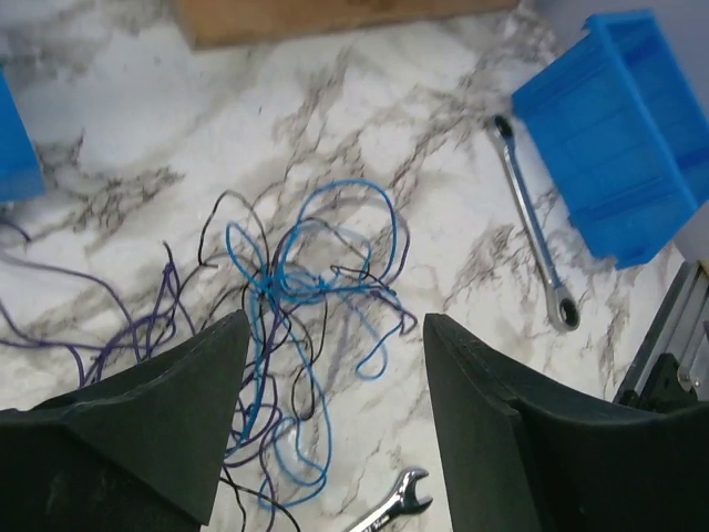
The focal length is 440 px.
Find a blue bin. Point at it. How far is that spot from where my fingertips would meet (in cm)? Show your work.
Where the fingertips would meet: pixel (338, 326), depth: about 14.9 cm
Blue bin: pixel (614, 119), depth: about 41.3 cm
Ahead = object depth - fingertip depth = 41.3 - 14.9 = 26.4 cm
Right of the fingertips: about 25.3 cm
Down from the fingertips: about -16.5 cm
Straight-line distance = sqrt(ahead^2 + right^2 + down^2) = sqrt(26.4^2 + 25.3^2 + (-16.5)^2) = 40.1 cm
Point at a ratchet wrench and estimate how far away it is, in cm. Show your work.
Pixel: (562, 309)
Opposite edges: (497, 116), (569, 330)
Apparent span = sqrt((569 - 497)^2 + (330 - 116)^2) = 226 px
True span: about 22.8 cm
Depth = focal length * true span / apparent span = 440 * 22.8 / 226 = 44.4 cm
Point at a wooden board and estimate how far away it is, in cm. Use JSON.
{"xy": [213, 22], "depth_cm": 29.7}
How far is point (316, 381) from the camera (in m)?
0.281
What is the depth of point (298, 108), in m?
0.331
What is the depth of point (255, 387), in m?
0.260
